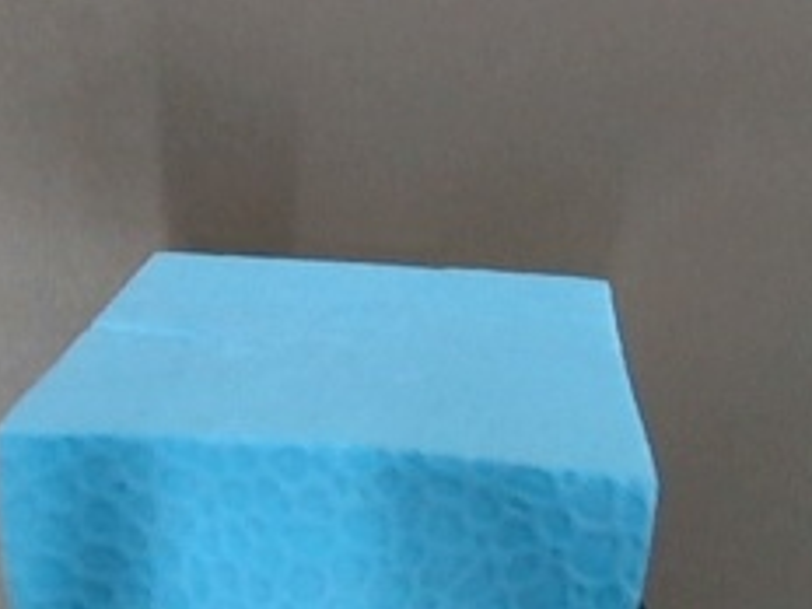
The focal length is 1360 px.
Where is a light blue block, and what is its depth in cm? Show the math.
Pixel: (330, 509)
Opposite edges: (12, 602), (638, 602)
Apparent size = 638 − 12 = 626 px
Physical size ≈ 5.7 cm
Distance from the camera = focal length × physical size / apparent size = 1360 × 5.7 / 626 = 12.4 cm
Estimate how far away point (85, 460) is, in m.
0.121
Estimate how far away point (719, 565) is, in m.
0.220
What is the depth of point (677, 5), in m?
0.201
